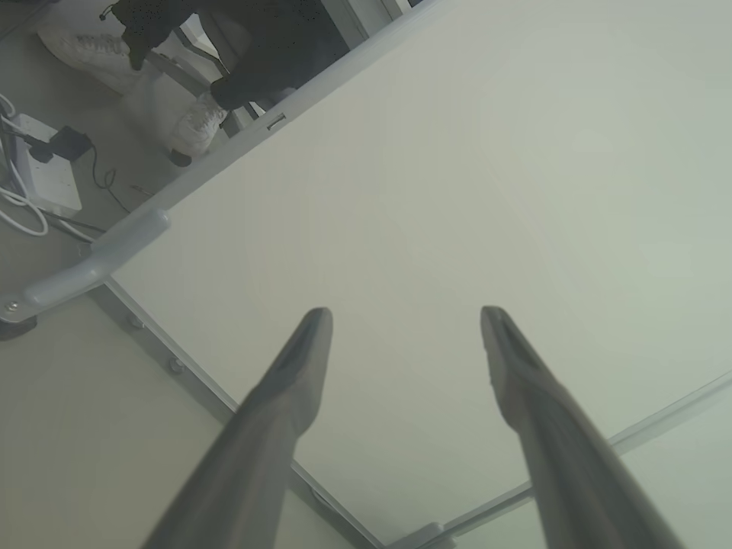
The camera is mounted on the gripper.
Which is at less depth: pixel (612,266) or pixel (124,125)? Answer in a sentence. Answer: Pixel (612,266) and pixel (124,125) differ in depth, and the closer of them is pixel (612,266).
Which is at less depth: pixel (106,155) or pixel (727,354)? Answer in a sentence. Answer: Pixel (106,155) and pixel (727,354) differ in depth, and the closer of them is pixel (727,354).
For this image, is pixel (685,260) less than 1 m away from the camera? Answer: Yes.
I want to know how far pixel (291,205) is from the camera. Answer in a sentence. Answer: Seen from the camera, pixel (291,205) lies at a depth of 0.634 m.
